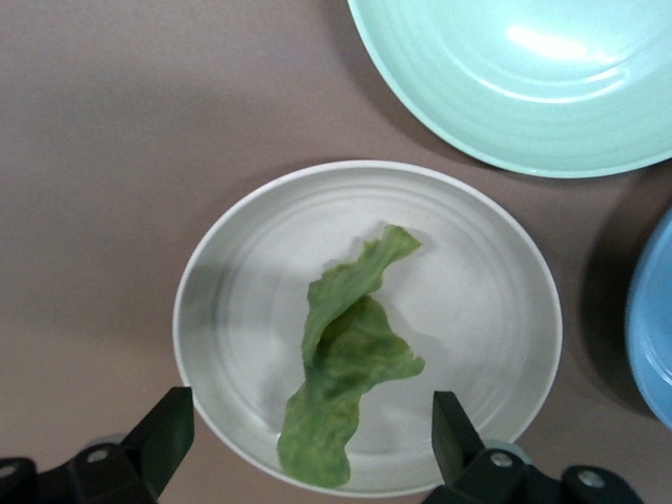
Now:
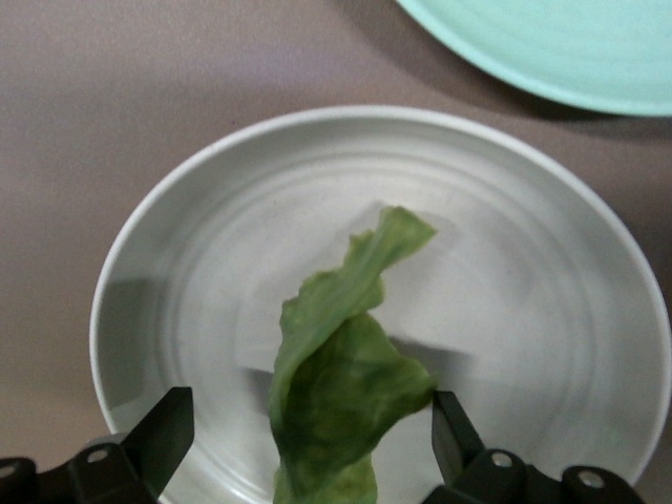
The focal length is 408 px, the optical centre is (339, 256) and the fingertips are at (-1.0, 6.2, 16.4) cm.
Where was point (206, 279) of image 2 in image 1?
[254, 266]
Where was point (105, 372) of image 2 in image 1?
[181, 331]
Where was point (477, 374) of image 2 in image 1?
[441, 338]
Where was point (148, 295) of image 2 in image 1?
[213, 277]
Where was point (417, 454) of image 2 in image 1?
[388, 399]
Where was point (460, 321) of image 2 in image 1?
[431, 301]
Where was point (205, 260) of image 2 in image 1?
[255, 253]
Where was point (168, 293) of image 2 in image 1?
[226, 275]
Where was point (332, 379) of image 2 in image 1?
[346, 340]
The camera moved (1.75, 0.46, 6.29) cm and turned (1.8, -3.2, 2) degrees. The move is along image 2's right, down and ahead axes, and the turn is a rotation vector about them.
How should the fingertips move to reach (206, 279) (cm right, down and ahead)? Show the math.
Same point in image 1: (254, 266)
Lens distortion: small
Without the rotation = (254, 266) rotated by (-1.8, 3.2, -2) degrees = (278, 281)
Disparity in x = 278 - 206 = 72 px
Pixels from centre = 278 - 339 = -61 px
Depth = (focal length * move right - pixels from centre * move ahead) / disparity = (408 * 1.75 - (-61) * 6.29) / 72 = (714 - (-383.69)) / 72 = 1097.69 / 72 = 15.2 cm
Right of the camera = (x - centre x) * depth / focal length = (206 - 339) * 15.2 / 408 = -5.0 cm
Down from the camera = (y - centre y) * depth / focal length = (279 - 256) * 15.2 / 408 = 0.9 cm
From the fingertips = (right, down, depth) - fingertips = (-5.0, 0.9, 15.2) - (-1.0, 6.2, 16.4) = (-4.0, -5.3, -1.2) cm
Would closing now pinch that exact spot? no
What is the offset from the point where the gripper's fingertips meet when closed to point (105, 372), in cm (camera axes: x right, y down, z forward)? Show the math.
Same point in image 1: (181, 331)
Lens distortion: small
Without the rotation = (181, 331) rotated by (-1.8, 3.2, -2) degrees = (209, 348)
Disparity in x = 209 - 105 = 104 px
Pixels from centre = 209 - 339 = -130 px
Depth = (focal length * move right - pixels from centre * move ahead) / disparity = (408 * 1.75 - (-130) * 6.29) / 104 = (714 - (-817.7)) / 104 = 1531.7 / 104 = 14.7 cm
Right of the camera = (x - centre x) * depth / focal length = (105 - 339) * 14.7 / 408 = -8.4 cm
Down from the camera = (y - centre y) * depth / focal length = (372 - 256) * 14.7 / 408 = 4.2 cm
From the fingertips = (right, down, depth) - fingertips = (-8.4, 4.2, 14.7) - (-1.0, 6.2, 16.4) = (-7.4, -2.0, -1.7) cm
Would closing now pinch that exact spot? no
